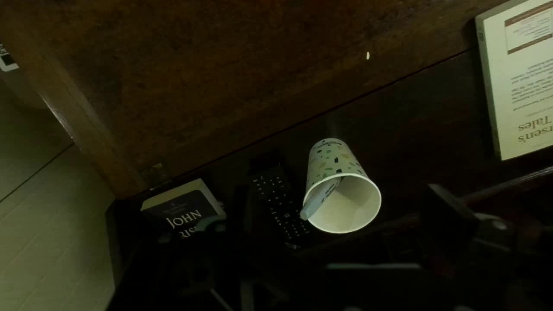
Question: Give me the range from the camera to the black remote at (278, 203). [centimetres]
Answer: About 47.1 centimetres

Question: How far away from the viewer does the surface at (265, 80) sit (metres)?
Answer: About 0.406 metres

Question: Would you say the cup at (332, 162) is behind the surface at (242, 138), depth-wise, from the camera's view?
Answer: No

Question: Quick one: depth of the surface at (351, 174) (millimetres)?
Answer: About 337 millimetres

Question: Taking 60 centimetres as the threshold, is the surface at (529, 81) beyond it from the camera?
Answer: No

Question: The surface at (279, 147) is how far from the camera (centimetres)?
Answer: About 45.3 centimetres

